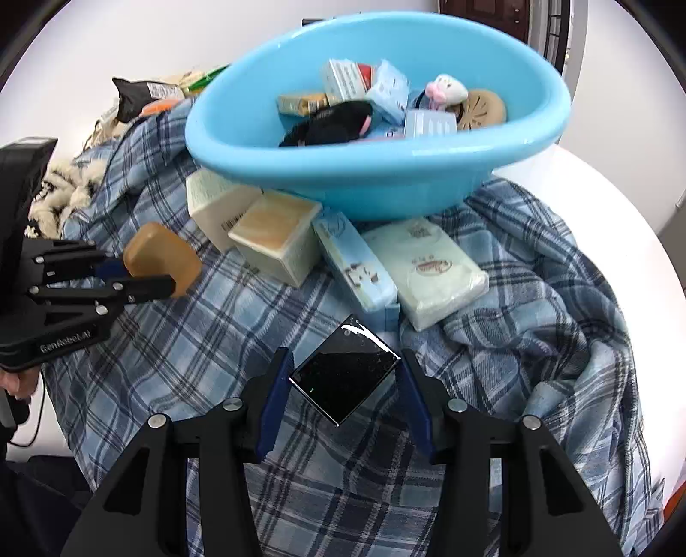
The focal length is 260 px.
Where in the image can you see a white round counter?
[622, 206]

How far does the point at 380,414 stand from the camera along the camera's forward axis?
0.13 metres

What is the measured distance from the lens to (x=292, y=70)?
0.731ft

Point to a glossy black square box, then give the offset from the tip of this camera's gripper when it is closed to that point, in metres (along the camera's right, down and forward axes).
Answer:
(343, 377), offset (0.000, 0.002, -0.020)

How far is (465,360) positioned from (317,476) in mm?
112

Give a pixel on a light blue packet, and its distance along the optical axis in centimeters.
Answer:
(356,266), 14.7 centimeters

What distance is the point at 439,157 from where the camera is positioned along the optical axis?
0.08m

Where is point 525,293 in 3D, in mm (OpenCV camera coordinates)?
(111, 4, 131)

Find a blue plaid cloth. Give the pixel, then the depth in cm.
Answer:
[257,326], 17.6 cm

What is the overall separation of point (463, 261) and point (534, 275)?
49 mm

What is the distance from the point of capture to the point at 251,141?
0.21m

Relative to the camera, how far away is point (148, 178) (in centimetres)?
20.8

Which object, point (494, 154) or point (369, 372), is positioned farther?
point (369, 372)

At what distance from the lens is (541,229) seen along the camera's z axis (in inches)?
5.87

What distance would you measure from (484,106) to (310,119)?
0.524 feet

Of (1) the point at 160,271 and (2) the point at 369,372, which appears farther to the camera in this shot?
(1) the point at 160,271

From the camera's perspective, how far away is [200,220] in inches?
7.01

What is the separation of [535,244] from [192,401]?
277mm

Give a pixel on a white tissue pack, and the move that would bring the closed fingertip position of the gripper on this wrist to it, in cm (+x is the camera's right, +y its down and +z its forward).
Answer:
(429,270), offset (4.8, -4.6, 1.4)

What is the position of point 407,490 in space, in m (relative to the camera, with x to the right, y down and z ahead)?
(0.032, 0.098, 0.097)

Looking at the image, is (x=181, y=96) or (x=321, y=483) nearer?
(x=321, y=483)

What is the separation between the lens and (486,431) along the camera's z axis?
0.06 metres
